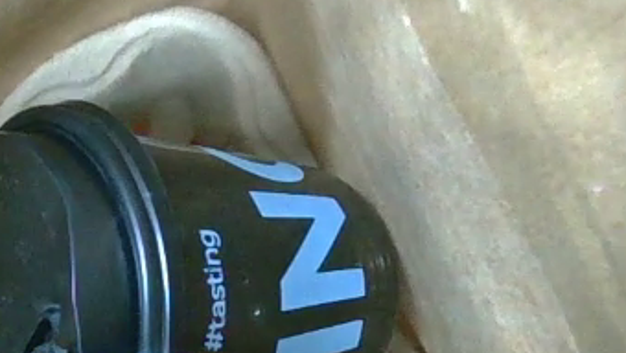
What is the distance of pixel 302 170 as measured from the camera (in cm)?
20.7

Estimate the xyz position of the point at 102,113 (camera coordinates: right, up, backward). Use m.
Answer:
(-0.042, 0.013, -0.156)

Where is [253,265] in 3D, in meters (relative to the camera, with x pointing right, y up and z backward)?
(-0.012, -0.018, -0.160)

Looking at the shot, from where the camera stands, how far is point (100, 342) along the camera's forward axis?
0.136 meters

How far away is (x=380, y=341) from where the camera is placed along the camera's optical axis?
20.7cm

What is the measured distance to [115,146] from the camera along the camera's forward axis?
149mm

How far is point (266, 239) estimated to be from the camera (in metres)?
0.167

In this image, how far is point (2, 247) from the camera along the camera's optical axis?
15.6cm

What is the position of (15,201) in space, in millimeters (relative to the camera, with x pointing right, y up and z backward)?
(-60, -5, -152)

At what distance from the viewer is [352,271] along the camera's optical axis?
0.194 meters

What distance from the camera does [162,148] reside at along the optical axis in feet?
0.532

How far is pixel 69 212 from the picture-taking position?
0.141m
